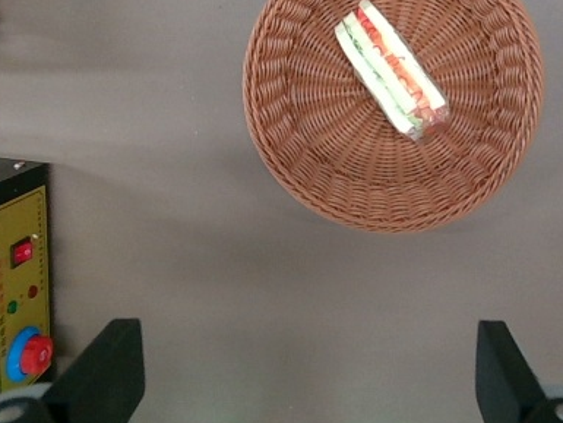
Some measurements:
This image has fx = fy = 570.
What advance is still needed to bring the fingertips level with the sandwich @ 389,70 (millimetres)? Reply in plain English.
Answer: Depth-wise, along the approach, the sandwich @ 389,70 lies in front of the fingers by 360 millimetres.
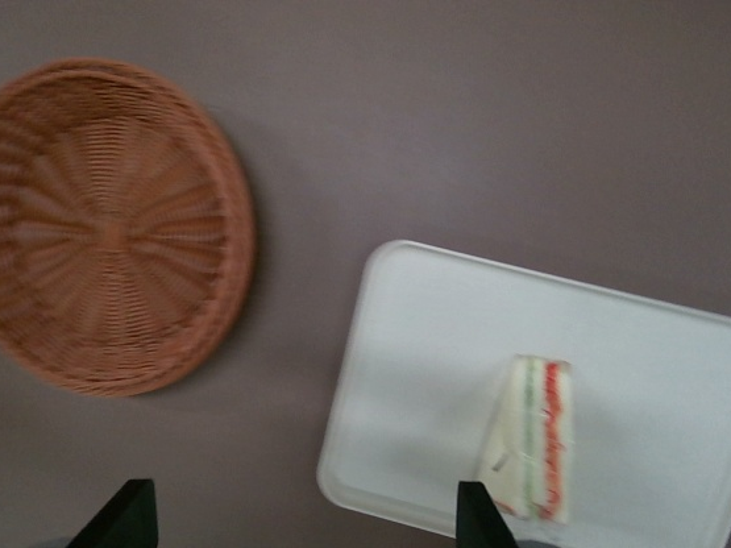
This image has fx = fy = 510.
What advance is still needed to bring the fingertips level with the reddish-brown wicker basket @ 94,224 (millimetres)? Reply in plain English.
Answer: Depth-wise, along the approach, the reddish-brown wicker basket @ 94,224 lies in front of the fingers by 349 millimetres.
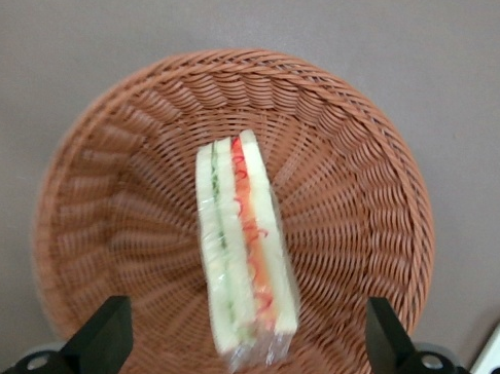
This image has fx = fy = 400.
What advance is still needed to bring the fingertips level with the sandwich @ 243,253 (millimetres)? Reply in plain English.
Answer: Depth-wise, along the approach, the sandwich @ 243,253 lies in front of the fingers by 80 millimetres.
